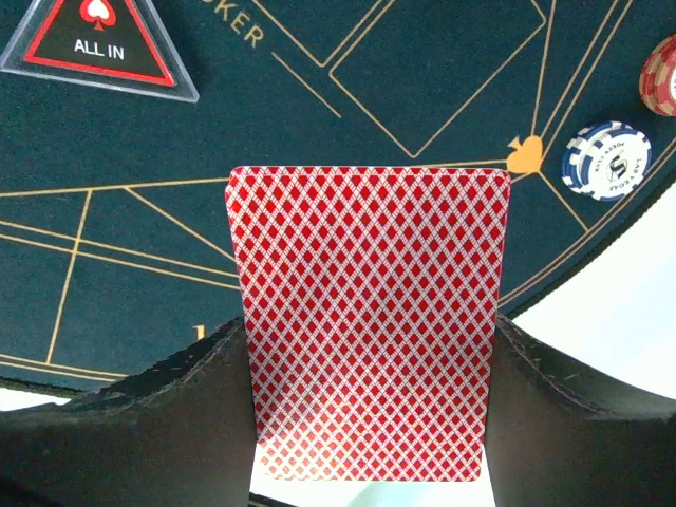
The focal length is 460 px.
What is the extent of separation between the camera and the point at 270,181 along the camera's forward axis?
0.10 m

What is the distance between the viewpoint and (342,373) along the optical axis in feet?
0.28

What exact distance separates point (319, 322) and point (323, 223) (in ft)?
0.08

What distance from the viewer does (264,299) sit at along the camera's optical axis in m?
0.11

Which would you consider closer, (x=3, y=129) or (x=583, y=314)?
(x=3, y=129)

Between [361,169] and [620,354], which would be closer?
[361,169]

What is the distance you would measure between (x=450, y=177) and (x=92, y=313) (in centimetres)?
22.1

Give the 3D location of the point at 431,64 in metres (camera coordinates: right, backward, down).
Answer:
(0.044, -0.209, -0.088)

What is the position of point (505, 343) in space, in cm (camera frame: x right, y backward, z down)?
(3.9, -10.4, 2.1)

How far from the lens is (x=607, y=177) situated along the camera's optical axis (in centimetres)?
23.6

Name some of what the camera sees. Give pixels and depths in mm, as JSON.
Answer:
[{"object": "red-backed playing card", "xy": [368, 265], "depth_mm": 107}, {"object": "blue-white chip", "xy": [607, 161], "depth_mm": 231}]

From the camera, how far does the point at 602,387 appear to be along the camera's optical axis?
73 mm

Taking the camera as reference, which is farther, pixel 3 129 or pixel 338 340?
pixel 3 129

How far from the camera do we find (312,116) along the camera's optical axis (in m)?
0.21

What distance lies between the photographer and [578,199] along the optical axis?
0.837 ft

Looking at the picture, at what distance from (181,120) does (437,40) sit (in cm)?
12.1

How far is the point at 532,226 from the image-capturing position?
0.853 ft

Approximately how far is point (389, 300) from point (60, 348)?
0.733 ft
